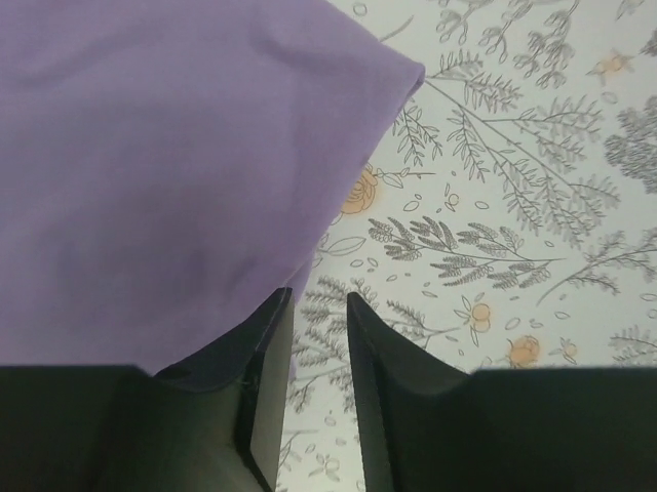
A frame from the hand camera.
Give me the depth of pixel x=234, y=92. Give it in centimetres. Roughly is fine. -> 19 cm
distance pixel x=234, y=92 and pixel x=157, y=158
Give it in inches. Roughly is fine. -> 2 in
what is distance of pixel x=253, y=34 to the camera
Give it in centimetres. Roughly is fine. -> 19 cm
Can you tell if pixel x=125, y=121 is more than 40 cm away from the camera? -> no
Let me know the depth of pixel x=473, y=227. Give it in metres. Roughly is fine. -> 0.22 m
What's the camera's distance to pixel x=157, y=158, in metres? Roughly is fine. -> 0.20 m
